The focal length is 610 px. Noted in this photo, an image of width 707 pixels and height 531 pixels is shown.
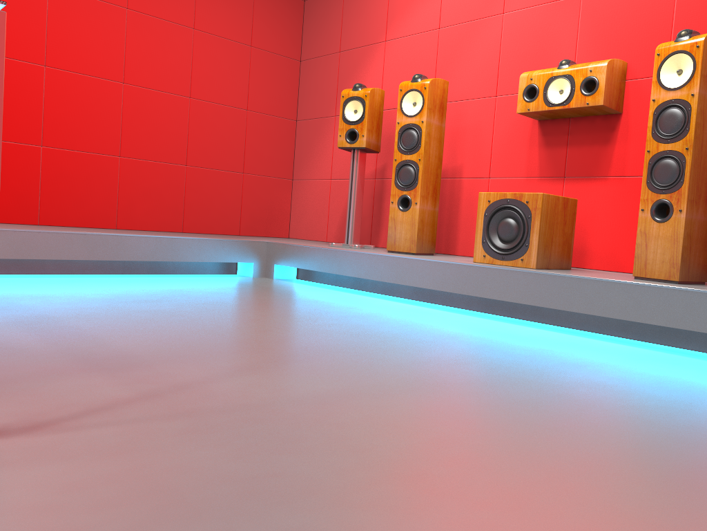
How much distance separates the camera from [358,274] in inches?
138

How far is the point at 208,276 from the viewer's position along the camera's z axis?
155 inches

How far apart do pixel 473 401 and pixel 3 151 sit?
11.4 feet

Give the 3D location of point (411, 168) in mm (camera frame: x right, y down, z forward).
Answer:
(334, -562, 3547)

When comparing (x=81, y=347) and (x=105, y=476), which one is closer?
(x=105, y=476)

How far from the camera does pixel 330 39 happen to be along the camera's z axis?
4.91 meters

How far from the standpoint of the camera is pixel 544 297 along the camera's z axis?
2.66 metres

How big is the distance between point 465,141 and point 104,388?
10.1 ft

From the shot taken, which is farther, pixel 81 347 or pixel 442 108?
pixel 442 108

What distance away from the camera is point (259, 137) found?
16.4ft

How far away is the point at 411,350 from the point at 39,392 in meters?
1.11

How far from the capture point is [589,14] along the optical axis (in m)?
3.35

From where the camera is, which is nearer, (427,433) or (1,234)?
(427,433)

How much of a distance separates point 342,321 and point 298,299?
0.69m

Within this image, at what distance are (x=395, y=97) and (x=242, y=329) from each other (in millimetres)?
2743

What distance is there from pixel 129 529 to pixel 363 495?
1.05 feet

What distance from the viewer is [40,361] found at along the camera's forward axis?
4.94 feet

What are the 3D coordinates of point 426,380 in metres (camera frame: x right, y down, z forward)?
(0.19, 0.30, 1.60)

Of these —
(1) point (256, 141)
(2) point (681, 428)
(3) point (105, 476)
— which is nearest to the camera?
(3) point (105, 476)

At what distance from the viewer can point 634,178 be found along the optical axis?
10.4ft

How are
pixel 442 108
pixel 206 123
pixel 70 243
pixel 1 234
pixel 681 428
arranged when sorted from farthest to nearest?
pixel 206 123, pixel 442 108, pixel 70 243, pixel 1 234, pixel 681 428

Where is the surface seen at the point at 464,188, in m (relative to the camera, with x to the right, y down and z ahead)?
(0.71, -0.50, 3.94)

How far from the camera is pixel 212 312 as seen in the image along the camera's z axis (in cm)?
249
